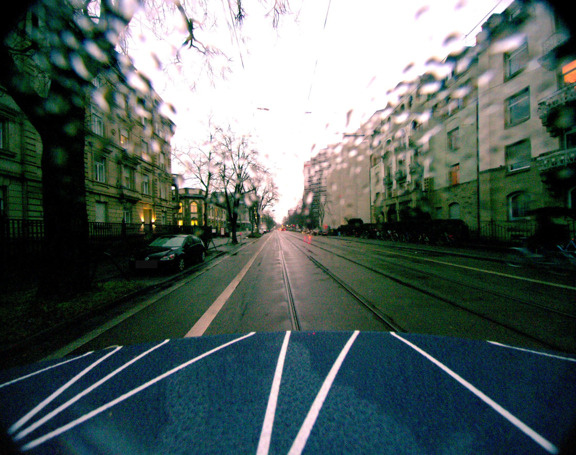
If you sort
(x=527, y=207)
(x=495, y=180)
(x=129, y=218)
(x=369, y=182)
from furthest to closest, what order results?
(x=369, y=182)
(x=129, y=218)
(x=495, y=180)
(x=527, y=207)

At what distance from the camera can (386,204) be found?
28.2 metres

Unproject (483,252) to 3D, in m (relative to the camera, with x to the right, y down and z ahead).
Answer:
(10.44, 1.22, 10.84)

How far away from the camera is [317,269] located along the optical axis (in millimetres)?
8065

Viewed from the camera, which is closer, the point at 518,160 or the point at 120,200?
the point at 518,160

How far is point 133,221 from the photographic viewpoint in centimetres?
2074

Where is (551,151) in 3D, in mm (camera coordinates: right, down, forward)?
(16151, -4816, 12435)

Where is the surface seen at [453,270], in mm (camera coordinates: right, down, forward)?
(6121, 1510, 7515)

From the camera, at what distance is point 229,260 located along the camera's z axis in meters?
11.5

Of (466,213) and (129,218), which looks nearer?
(466,213)

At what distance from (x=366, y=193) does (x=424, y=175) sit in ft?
65.0

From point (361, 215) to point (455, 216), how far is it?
23484 millimetres

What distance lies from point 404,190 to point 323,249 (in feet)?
65.1

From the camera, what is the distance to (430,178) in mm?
22063

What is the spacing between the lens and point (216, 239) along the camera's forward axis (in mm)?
31554

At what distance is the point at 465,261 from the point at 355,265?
202 inches

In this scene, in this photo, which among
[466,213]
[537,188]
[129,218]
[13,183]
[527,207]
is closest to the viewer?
[13,183]

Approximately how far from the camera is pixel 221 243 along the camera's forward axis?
2408cm

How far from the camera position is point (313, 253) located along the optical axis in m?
13.0

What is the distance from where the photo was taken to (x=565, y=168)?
1203cm

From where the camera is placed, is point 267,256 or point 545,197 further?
point 545,197

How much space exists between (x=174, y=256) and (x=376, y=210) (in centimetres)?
2982

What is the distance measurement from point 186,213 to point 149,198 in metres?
15.4
